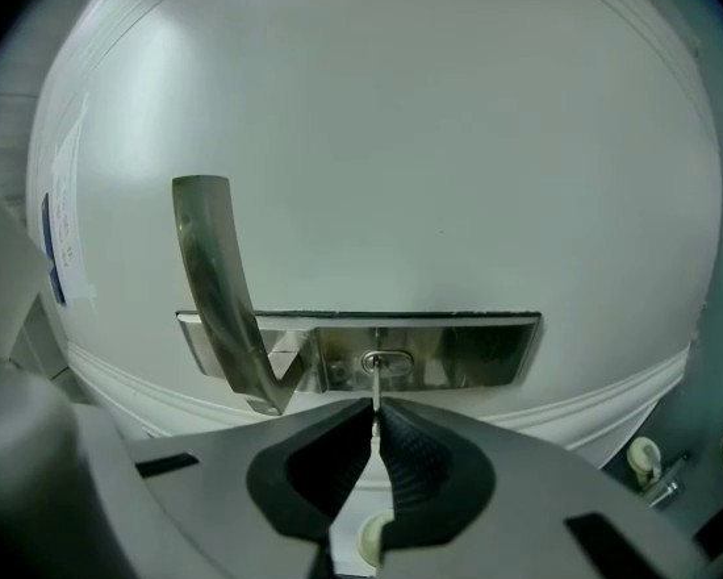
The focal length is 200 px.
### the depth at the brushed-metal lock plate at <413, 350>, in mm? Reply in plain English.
In camera coordinates, the brushed-metal lock plate at <413, 350> has a depth of 135 millimeters.

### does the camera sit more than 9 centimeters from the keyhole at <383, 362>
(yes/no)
yes

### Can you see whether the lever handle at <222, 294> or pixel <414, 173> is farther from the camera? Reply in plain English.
Given the lever handle at <222, 294> and pixel <414, 173>, the farther one from the lens is pixel <414, 173>.

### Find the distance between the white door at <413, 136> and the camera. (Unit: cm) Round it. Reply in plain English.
The camera sees the white door at <413, 136> at a depth of 10 centimeters.

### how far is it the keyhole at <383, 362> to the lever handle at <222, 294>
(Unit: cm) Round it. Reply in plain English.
The straight-line distance between the keyhole at <383, 362> and the lever handle at <222, 294> is 11 centimeters.

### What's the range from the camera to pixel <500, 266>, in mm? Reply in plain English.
The range from the camera to pixel <500, 266> is 120 millimeters.

